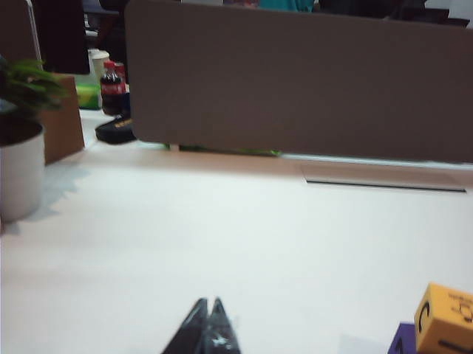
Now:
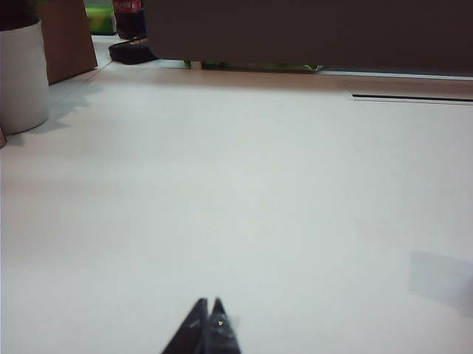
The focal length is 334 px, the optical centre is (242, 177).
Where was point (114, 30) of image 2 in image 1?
[100, 106]
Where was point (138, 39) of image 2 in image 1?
[122, 119]
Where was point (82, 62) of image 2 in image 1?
[71, 145]
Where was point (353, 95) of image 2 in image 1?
[307, 181]
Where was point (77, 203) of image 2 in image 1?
[69, 295]
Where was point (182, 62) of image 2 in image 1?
[162, 145]
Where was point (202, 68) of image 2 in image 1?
[180, 150]
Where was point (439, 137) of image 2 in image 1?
[373, 225]
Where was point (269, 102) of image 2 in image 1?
[236, 187]
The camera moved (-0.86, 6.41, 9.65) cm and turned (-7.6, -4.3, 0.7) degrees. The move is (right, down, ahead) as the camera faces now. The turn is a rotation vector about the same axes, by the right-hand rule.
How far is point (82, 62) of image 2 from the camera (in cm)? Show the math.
Same point in image 1: (71, 145)
Lens distortion: small
Corrected for the turn = (71, 145) rotated by (7.6, 4.3, -0.7) degrees = (98, 103)
Shift in y = 103 − 62 = 41 px
Pixels from centre = 103 − 177 = -74 px
Depth = (focal length × move down − pixels from centre × move ahead) ÷ shift = (334 × 6.41 − (-74) × 9.65) ÷ 41 = (2140.94 − (-714.1)) ÷ 41 = 2855.04 ÷ 41 = 69.6 cm
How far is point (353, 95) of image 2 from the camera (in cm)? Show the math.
Same point in image 1: (307, 181)
Lens distortion: small
Corrected for the turn = (307, 181) rotated by (7.6, 4.3, -0.7) degrees = (334, 135)
Shift in y = 135 − 95 = 40 px
Pixels from centre = 135 − 177 = -42 px
Depth = (focal length × move down − pixels from centre × move ahead) ÷ shift = (334 × 6.41 − (-42) × 9.65) ÷ 40 = (2140.94 − (-405.3)) ÷ 40 = 2546.24 ÷ 40 = 63.7 cm
